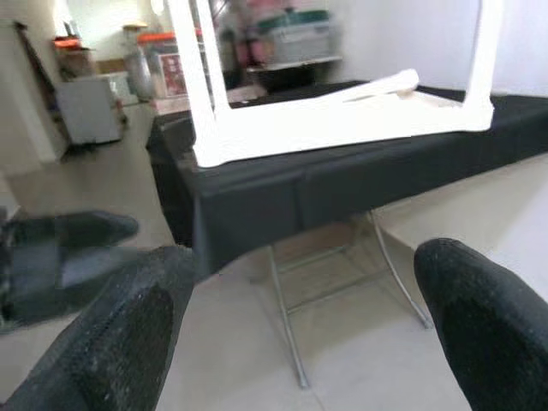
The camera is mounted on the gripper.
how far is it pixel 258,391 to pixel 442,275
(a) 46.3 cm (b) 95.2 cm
b
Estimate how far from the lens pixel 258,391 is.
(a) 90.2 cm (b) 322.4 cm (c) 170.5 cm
a
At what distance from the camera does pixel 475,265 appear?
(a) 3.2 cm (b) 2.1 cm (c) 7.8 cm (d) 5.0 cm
c
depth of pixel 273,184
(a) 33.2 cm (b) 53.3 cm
b
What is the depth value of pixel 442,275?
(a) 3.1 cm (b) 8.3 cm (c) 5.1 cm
b
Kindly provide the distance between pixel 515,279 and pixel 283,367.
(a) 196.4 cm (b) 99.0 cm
b
